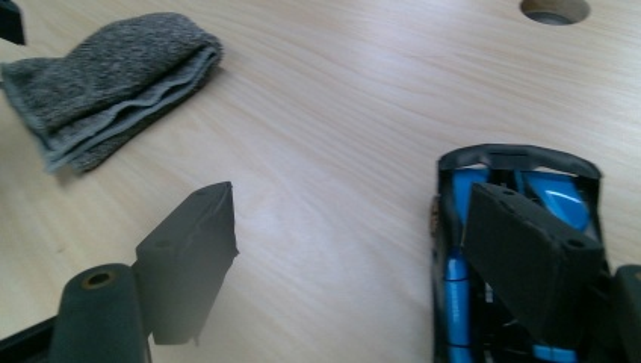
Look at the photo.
Could you figure out which of the spot at (x=94, y=162) and the spot at (x=380, y=277) is farther away?

spot at (x=94, y=162)

Please report the distance between the lens and the spot at (x=70, y=153). I need it in cm. Number only.

21.5

Of the spot at (x=366, y=67) and the spot at (x=340, y=301), which is a longer way from the camera?

spot at (x=366, y=67)

What's the length of the vector from the grey folded towel located at (x=106, y=74) to the spot at (x=254, y=316) (cm)? Number only.

19.5

